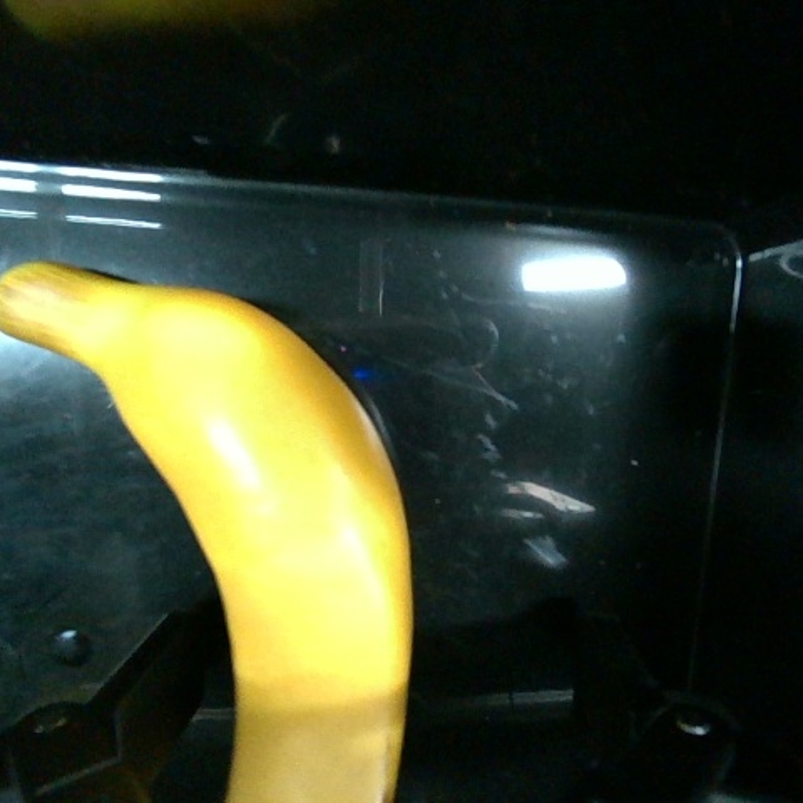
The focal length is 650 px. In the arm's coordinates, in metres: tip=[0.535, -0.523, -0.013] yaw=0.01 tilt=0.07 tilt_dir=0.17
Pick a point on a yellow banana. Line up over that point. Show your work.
Yellow banana: at (266, 447)
Spot straight below the gripper: (392, 653)
Offset right in the picture ≈ -0.019 m
Offset up in the picture ≈ 0.061 m
Picture right, in the arm's axes = (cos(yaw), sin(yaw)) = (cos(0.01), sin(0.01)) = (1.000, 0.010)
Picture up, in the arm's axes = (-sin(yaw), cos(yaw)) = (-0.010, 1.000)
Move = offset right × picture right + offset up × picture up = -0.019 × (1.000, 0.010) + 0.061 × (-0.010, 1.000) = (-0.020, 0.061) m
Goal = tip + move = (0.535, -0.523) + (-0.020, 0.061) = (0.515, -0.462) m
Length of the move = √((-0.020)² + 0.061²) = 0.064 m
Lined up before the move (within 0.02 m)? 0.064 ≥ 0.02, so no
